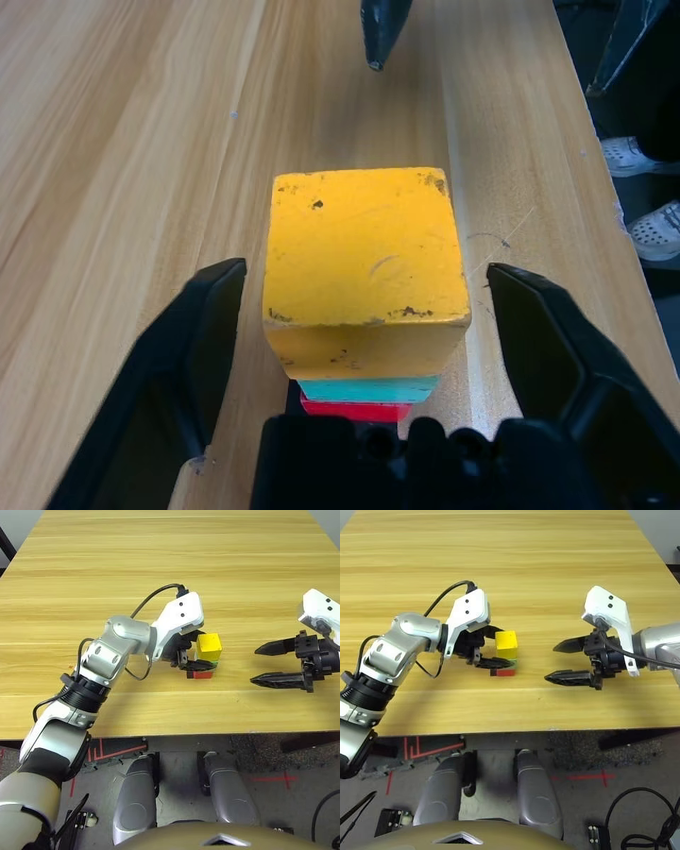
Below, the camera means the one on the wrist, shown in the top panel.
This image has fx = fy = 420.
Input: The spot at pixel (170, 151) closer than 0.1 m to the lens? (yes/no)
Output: no
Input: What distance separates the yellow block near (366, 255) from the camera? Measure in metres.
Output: 0.087 m
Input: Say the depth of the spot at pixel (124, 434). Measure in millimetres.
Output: 64 mm
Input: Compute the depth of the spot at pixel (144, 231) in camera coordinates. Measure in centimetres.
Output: 23.9 cm
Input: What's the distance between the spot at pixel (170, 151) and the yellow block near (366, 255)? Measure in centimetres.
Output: 22.7 cm
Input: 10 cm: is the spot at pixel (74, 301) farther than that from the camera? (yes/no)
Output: yes
